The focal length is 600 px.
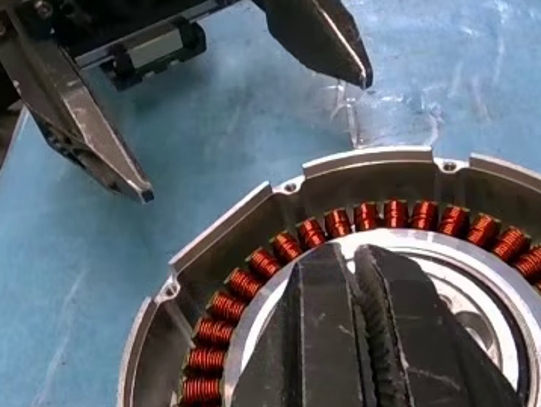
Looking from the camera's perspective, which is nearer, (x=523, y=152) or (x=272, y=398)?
(x=272, y=398)

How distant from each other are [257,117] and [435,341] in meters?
0.155

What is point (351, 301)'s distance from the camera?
77mm

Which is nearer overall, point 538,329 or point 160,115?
point 538,329

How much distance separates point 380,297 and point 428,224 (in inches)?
1.97

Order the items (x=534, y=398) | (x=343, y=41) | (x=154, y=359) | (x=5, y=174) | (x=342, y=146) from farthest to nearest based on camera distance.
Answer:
(x=5, y=174) → (x=342, y=146) → (x=343, y=41) → (x=154, y=359) → (x=534, y=398)

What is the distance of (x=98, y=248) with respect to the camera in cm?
18.8

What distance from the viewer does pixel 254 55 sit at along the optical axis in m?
0.241

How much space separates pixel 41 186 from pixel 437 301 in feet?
0.570

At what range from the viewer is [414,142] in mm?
188

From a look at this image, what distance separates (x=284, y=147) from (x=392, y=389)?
14.3cm

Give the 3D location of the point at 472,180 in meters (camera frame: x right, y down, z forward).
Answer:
(0.043, -0.005, 0.126)

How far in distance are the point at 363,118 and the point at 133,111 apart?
9.1cm

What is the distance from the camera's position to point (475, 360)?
0.069m

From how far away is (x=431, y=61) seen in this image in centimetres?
21.5

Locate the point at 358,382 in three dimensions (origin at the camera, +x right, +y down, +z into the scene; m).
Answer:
(0.009, 0.019, 0.063)

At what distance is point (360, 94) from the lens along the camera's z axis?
8.27 inches

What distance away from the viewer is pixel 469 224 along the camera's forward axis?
0.125 metres

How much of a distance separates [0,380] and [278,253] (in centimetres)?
9.1

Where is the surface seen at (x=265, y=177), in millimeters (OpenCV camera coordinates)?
(-2, -8, 194)

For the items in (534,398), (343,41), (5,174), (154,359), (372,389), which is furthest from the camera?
(5,174)

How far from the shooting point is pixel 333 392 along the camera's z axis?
0.204 ft
